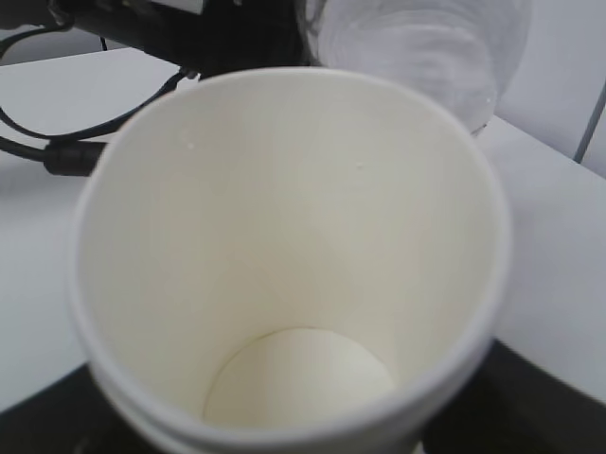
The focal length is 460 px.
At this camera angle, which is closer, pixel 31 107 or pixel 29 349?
pixel 29 349

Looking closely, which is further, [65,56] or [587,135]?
[65,56]

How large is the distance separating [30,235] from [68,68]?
1.116 feet

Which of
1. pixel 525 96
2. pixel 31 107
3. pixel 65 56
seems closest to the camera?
pixel 525 96

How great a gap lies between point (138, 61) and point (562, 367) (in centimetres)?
55.8

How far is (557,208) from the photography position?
0.32m

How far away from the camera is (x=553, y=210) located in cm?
31.8

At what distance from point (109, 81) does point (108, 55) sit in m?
0.10

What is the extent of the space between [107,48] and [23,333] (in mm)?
506

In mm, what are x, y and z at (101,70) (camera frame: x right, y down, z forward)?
(-246, -169, 567)

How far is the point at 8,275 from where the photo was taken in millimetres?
282

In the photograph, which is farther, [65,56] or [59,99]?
[65,56]

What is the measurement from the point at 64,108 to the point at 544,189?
45.2cm

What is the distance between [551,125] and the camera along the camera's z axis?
388mm

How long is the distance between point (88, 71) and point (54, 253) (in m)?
0.35

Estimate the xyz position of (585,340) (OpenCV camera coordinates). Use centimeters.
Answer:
(13.9, 6.5, 23.2)

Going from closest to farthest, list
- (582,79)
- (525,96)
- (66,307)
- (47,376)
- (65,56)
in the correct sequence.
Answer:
(47,376) < (66,307) < (582,79) < (525,96) < (65,56)

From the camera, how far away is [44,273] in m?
0.28

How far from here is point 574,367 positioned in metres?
0.22

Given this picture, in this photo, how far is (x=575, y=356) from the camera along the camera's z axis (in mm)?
225

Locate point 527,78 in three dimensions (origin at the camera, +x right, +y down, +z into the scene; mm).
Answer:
(189, -112, 398)

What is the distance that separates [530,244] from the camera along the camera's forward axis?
0.29 metres

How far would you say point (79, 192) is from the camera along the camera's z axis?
352 millimetres
